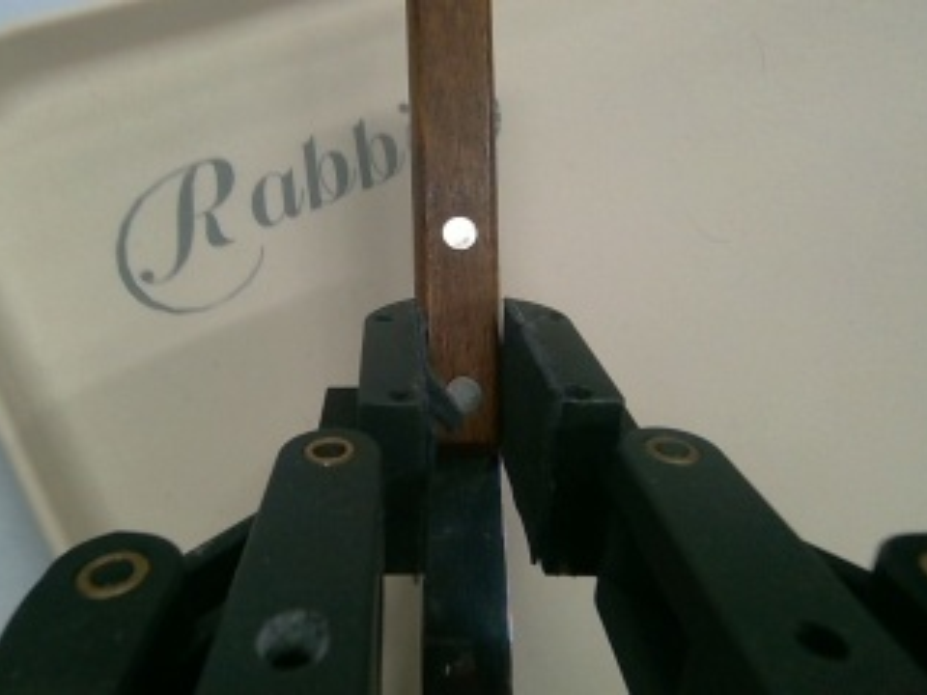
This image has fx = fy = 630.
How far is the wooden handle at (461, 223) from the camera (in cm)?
9.7
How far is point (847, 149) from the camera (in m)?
0.186
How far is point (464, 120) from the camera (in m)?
0.101
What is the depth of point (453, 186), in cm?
10.0
